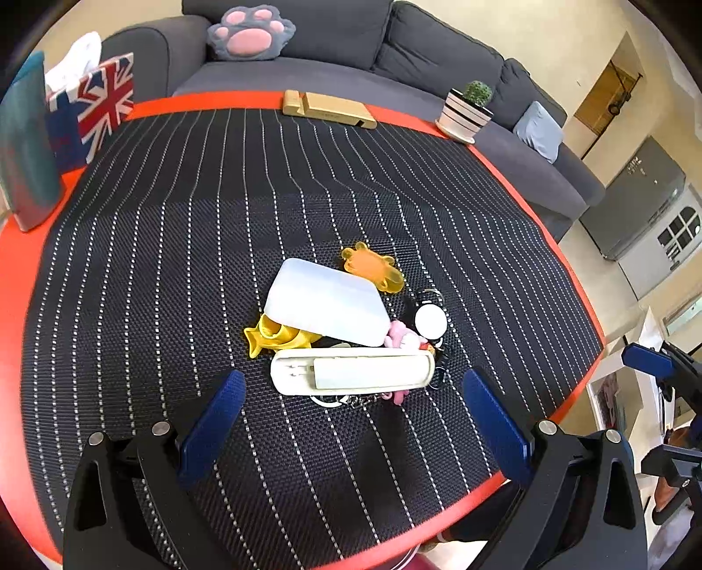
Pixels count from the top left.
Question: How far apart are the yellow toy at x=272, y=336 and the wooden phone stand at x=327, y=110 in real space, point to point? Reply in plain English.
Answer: The real-world distance between the yellow toy at x=272, y=336 and the wooden phone stand at x=327, y=110 is approximately 12 inches.

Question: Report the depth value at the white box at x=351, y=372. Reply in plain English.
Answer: The white box at x=351, y=372 lies at roughly 5 inches from the camera.

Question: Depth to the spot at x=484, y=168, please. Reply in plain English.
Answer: From where the picture was taken, the spot at x=484, y=168 is about 16 inches away.

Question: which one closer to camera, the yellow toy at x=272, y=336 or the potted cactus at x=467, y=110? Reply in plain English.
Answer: Of the yellow toy at x=272, y=336 and the potted cactus at x=467, y=110, the camera is closer to the yellow toy.

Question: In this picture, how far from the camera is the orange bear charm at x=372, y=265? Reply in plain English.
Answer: The estimated depth of the orange bear charm at x=372, y=265 from the camera is 7 inches.

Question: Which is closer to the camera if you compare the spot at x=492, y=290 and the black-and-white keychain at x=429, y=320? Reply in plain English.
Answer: Of the spot at x=492, y=290 and the black-and-white keychain at x=429, y=320, nearest the camera position is the black-and-white keychain at x=429, y=320.

